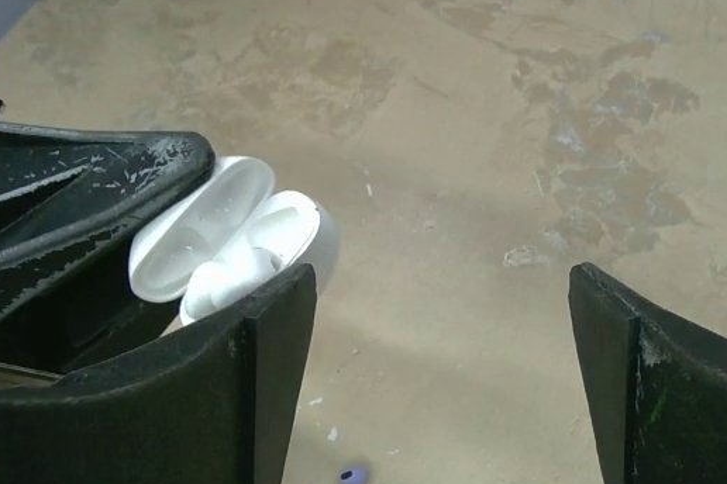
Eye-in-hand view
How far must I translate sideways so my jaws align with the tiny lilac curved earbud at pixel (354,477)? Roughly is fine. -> Relative to the jaws, the side-to-side position of the tiny lilac curved earbud at pixel (354,477) is 5 cm to the left.
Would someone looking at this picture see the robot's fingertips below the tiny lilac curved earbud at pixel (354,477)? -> No.
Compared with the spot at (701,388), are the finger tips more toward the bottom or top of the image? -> The finger tips are nearer the top of the image than the spot at (701,388).
